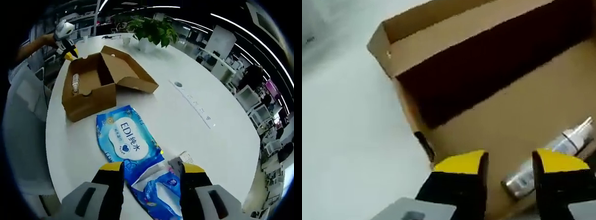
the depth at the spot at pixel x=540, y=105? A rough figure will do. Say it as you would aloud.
two hundred forty millimetres
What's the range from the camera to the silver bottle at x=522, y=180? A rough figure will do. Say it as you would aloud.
one hundred eighty-five millimetres
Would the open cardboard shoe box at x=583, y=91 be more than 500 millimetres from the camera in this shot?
no
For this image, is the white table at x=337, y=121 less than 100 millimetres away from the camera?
no
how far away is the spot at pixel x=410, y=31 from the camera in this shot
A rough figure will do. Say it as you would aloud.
three hundred nineteen millimetres
